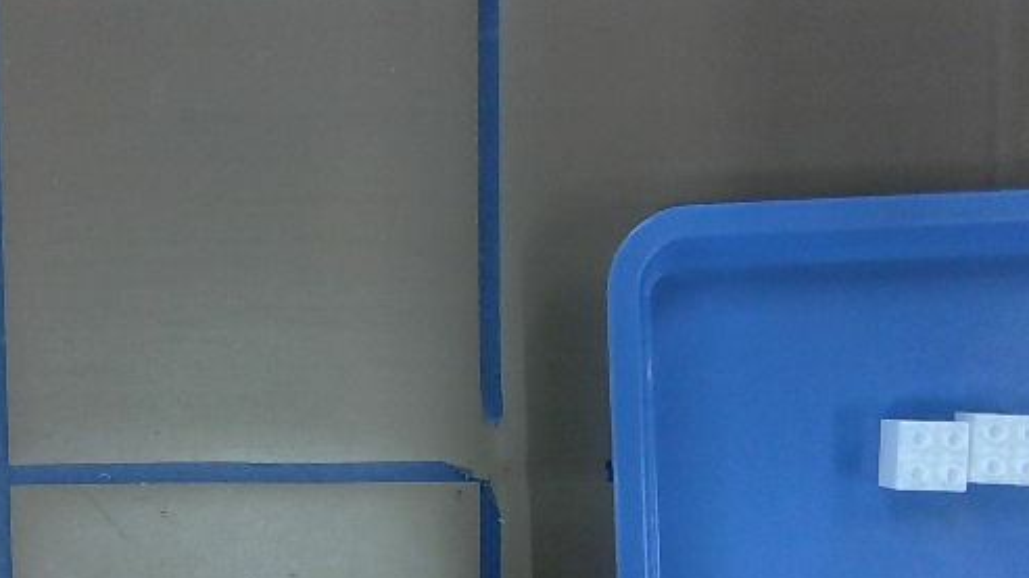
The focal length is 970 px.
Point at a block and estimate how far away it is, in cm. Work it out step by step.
Position in the image: (923, 453)
Edge pixels: (922, 489), (925, 422)
Apparent size = √((925 − 922)² + (489 − 422)²) = 67 px
Physical size ≈ 3.0 cm
Depth = focal length × physical size / apparent size = 970 × 3.0 / 67 = 43.4 cm
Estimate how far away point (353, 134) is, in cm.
46.3
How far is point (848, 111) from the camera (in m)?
0.455
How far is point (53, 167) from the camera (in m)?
0.469
